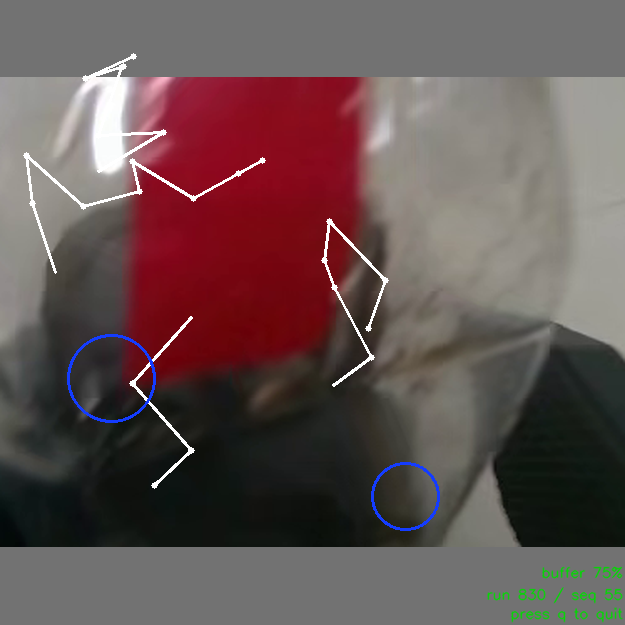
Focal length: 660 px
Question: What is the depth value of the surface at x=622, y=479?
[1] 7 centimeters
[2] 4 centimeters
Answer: 1

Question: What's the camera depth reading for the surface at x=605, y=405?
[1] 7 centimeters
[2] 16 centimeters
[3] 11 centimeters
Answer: 1

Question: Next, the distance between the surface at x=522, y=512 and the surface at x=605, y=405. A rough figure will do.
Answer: 2 centimeters.

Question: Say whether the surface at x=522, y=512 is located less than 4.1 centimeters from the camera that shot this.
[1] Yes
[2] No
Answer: 2

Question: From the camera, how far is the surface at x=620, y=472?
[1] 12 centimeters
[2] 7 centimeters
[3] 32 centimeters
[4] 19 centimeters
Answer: 2

